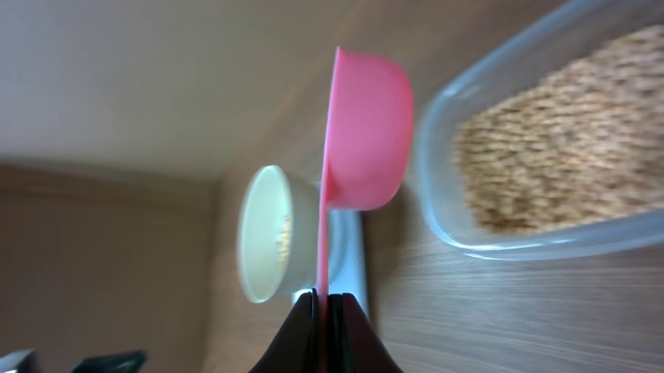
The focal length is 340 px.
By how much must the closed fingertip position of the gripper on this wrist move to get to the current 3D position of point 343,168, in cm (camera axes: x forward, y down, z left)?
(2.7, -4.1, -0.6)

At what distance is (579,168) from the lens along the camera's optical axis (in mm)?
190

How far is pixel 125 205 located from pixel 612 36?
3.824ft

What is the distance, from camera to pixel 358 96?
12.0 centimetres

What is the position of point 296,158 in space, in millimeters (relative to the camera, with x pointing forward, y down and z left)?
(612, -51, 59)

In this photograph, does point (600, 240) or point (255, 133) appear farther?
point (255, 133)

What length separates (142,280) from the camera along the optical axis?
1.002 metres

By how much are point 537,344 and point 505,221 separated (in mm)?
88

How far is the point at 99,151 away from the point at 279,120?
0.567 meters

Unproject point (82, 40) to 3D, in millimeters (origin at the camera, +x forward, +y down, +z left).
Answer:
(553, -242, 409)

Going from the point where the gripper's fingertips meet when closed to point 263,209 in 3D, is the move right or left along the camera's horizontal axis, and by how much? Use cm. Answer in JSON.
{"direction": "left", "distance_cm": 9.4}

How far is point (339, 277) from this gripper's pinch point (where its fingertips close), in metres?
0.309

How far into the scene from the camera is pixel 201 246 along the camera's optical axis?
3.619 ft

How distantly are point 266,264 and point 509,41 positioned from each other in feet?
1.281

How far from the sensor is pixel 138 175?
3.505ft

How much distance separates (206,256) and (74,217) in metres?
0.391

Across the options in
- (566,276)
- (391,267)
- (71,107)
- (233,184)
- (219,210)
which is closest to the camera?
(566,276)

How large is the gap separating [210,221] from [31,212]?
1.563ft

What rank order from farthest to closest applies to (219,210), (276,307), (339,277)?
1. (219,210)
2. (276,307)
3. (339,277)

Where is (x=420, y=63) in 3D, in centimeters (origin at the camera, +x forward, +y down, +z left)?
(36.1, -13.2, -9.9)

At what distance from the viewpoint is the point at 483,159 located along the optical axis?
9.25 inches

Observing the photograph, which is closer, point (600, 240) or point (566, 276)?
point (600, 240)

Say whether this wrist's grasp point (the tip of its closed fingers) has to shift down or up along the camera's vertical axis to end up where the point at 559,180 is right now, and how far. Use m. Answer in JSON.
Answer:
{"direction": "up", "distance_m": 0.038}

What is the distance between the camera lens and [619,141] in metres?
0.177

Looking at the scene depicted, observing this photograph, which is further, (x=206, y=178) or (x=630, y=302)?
(x=206, y=178)

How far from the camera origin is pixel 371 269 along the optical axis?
383 mm

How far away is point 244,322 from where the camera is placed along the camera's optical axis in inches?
28.99
